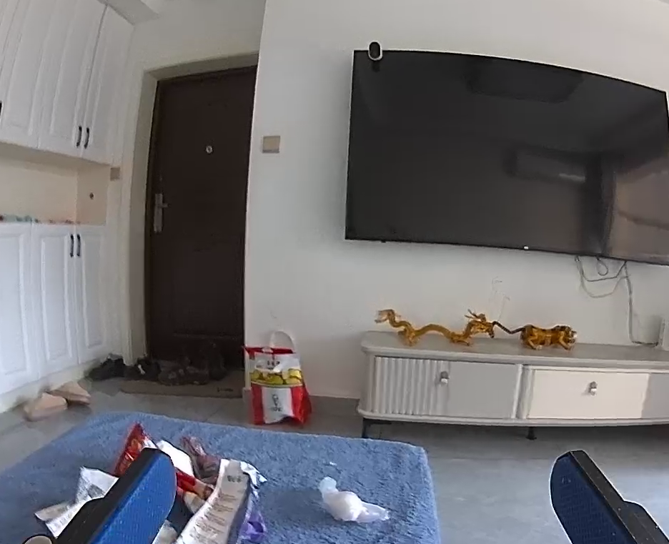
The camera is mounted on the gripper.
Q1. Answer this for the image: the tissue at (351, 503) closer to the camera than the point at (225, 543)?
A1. Nope.

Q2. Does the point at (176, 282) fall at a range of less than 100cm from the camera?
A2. Nope.

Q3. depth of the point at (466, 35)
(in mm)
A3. 1778

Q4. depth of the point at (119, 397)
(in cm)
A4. 203.9

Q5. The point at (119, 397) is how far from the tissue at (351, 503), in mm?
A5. 2013

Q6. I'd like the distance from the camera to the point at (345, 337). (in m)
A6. 1.920

